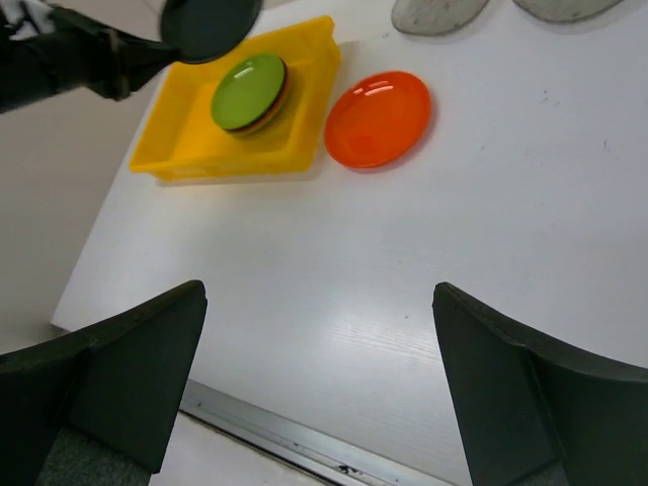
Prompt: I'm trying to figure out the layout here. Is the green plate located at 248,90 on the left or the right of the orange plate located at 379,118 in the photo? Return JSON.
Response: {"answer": "left"}

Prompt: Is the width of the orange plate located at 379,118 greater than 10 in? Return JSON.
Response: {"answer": false}

